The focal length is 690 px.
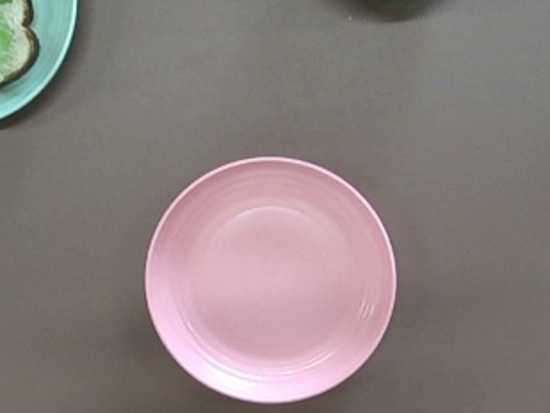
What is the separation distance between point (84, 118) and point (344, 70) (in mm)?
210

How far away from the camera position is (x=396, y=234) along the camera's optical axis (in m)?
0.563

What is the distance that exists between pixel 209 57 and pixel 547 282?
328 millimetres

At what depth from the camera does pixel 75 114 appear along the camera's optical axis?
1.842 feet

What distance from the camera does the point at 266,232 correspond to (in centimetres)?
56.3

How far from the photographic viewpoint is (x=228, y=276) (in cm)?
56.6

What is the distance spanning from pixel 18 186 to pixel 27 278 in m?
0.076

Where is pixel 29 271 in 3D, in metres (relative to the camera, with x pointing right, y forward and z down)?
(-0.203, 0.570, 0.054)

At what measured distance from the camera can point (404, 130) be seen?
0.557m

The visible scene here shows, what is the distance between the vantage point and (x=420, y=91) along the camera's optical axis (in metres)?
0.555

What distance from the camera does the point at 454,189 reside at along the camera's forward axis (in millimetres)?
559

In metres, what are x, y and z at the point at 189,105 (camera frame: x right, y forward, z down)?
(-0.068, 0.560, -0.079)

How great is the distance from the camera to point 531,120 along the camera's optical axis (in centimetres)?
55.3

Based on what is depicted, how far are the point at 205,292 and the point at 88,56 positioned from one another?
210mm

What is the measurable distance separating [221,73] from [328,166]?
112 mm

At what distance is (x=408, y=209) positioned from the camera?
561mm

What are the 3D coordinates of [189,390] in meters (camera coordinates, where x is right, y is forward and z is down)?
(-0.072, 0.574, 0.157)

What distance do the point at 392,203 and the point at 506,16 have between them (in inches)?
6.62
